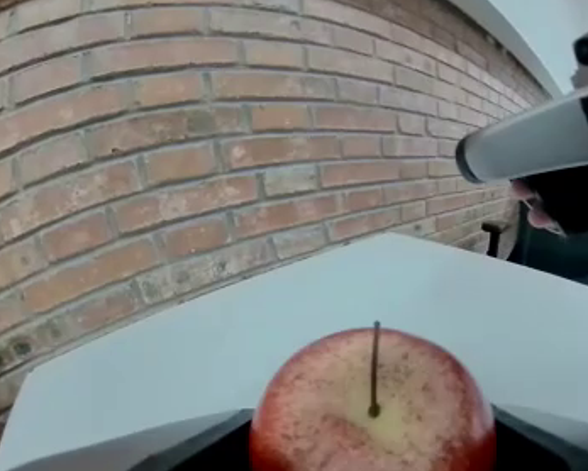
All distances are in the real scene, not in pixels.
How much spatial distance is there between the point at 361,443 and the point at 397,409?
1.6 cm

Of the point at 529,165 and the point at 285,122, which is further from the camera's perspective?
the point at 285,122

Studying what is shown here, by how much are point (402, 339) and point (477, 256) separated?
0.434 m

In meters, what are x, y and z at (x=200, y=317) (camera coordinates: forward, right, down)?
(0.375, -0.142, 0.116)

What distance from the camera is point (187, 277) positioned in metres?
0.430

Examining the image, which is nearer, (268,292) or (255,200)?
(268,292)

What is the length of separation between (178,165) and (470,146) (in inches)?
15.90

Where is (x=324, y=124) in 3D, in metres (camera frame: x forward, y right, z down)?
(0.504, 0.052, -0.220)

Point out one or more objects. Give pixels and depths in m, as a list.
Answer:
- brick wall [170,151]: 0.398 m
- red apple [371,434]: 0.057 m

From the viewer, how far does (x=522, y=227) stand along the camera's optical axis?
871 millimetres

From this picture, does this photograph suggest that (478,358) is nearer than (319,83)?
Yes

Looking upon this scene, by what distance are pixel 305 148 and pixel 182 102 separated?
0.731ft

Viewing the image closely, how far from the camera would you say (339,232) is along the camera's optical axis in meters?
0.557

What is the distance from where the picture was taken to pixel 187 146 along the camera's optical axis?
0.408 m

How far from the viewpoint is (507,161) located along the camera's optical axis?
0.287 ft

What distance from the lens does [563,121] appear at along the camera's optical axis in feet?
0.213

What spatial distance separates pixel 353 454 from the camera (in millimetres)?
54

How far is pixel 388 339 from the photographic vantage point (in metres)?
0.085
